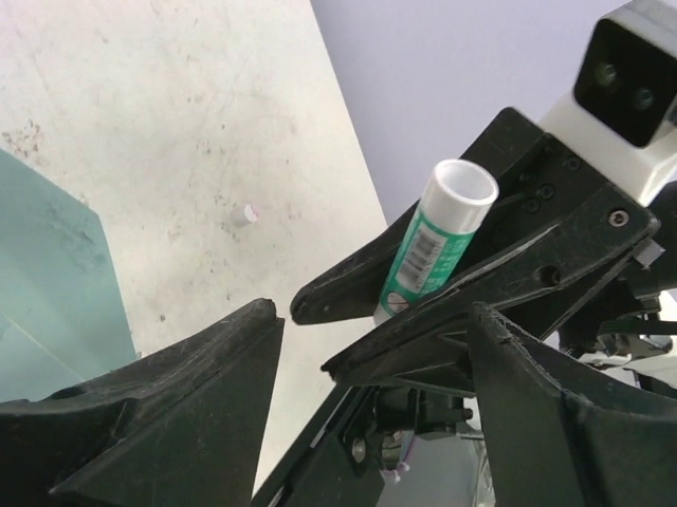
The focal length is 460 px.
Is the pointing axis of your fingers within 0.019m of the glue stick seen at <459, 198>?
No
